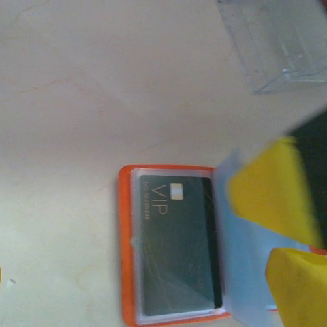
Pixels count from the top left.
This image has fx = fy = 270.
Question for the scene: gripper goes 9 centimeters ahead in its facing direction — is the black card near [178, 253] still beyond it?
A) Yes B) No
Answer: B)
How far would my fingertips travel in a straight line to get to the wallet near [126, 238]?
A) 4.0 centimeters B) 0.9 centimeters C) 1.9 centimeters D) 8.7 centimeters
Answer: D)
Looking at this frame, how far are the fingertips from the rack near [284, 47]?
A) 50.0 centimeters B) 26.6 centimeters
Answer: B)
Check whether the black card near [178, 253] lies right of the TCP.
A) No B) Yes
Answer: B)
